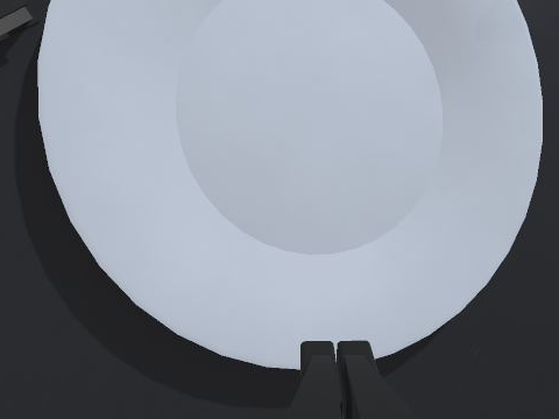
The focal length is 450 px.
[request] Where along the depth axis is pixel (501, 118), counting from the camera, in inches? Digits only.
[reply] 9.7
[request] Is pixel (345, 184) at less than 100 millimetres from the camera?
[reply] nope
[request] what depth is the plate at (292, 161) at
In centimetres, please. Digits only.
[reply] 22.9
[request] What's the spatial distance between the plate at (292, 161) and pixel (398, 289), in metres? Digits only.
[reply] 0.088
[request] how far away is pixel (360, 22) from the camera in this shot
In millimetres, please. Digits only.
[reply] 237
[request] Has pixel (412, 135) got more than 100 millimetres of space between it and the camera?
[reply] yep
